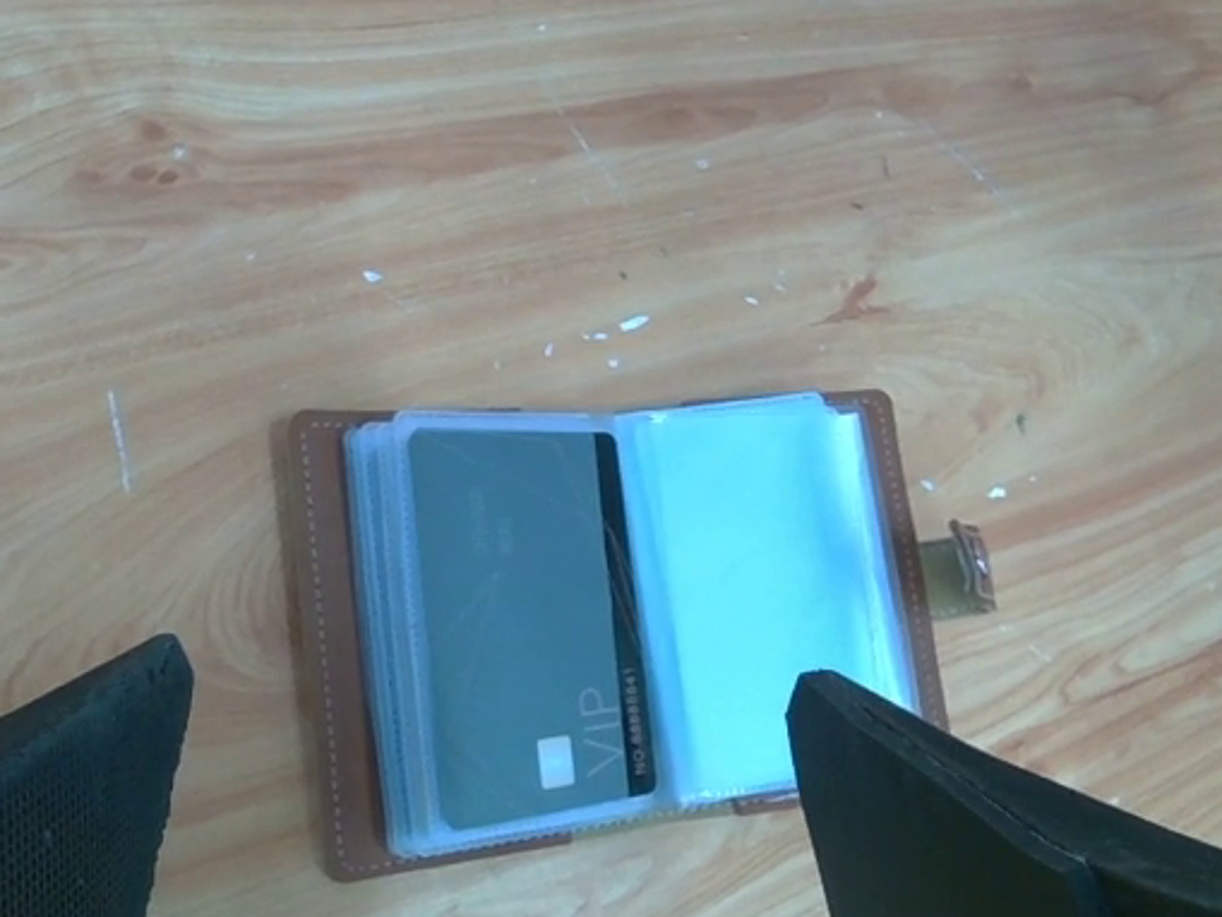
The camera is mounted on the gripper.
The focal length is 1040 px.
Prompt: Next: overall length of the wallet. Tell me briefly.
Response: The longest side of the wallet is approximately 16.8cm.

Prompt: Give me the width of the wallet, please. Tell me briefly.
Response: The width of the wallet is 9.5cm.

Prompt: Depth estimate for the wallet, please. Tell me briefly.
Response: The wallet lies at roughly 23.9cm from the camera.

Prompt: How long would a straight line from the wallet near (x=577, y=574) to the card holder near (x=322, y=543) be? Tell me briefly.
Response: Taking depth into account, the wallet near (x=577, y=574) and the card holder near (x=322, y=543) are 5.8cm apart.

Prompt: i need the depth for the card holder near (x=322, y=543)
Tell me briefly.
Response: The camera is separated from the card holder near (x=322, y=543) by 23.0cm.

